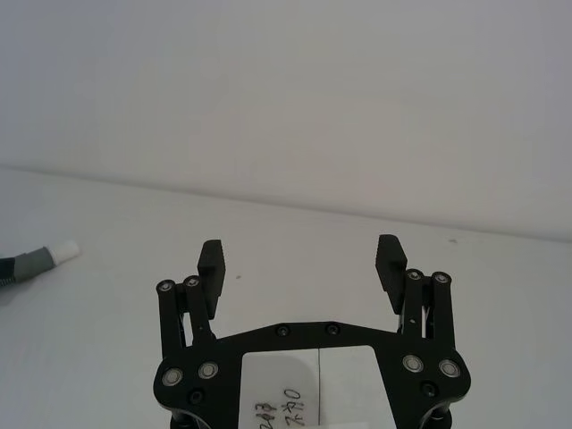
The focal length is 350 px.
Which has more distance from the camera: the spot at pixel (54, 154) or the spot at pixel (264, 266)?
spot at pixel (54, 154)
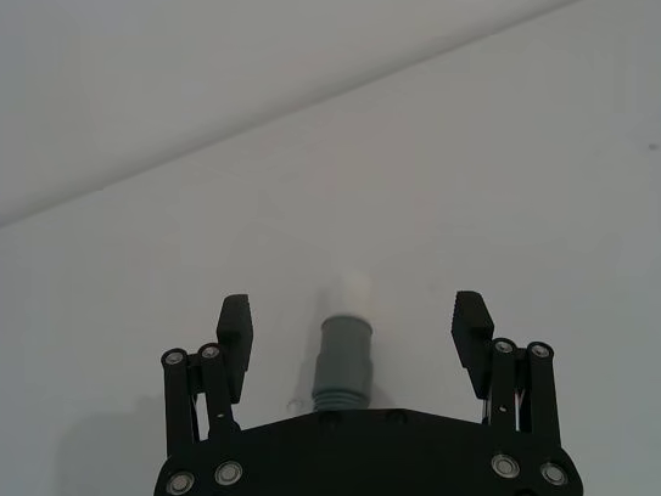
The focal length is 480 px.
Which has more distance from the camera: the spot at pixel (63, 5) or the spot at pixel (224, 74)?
spot at pixel (224, 74)
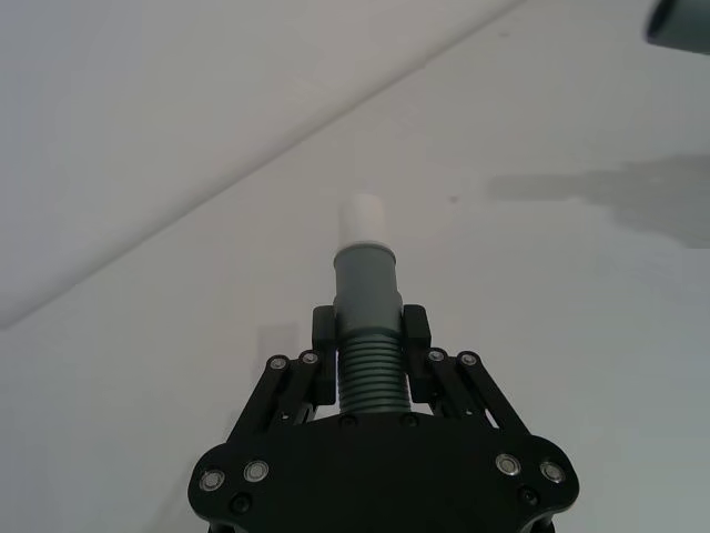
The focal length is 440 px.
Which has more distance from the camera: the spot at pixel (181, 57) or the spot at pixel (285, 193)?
spot at pixel (285, 193)
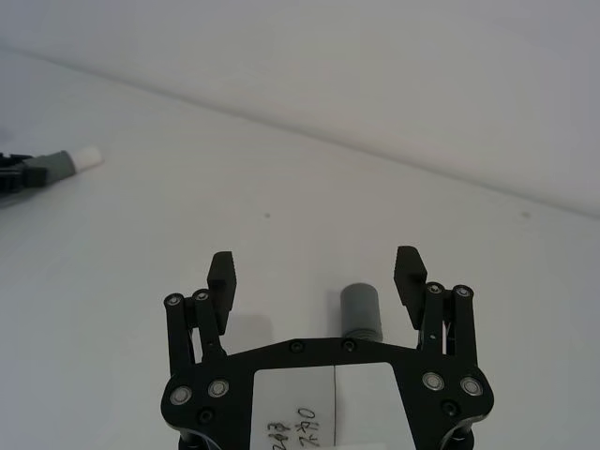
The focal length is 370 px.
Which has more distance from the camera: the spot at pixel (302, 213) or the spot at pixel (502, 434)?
spot at pixel (302, 213)
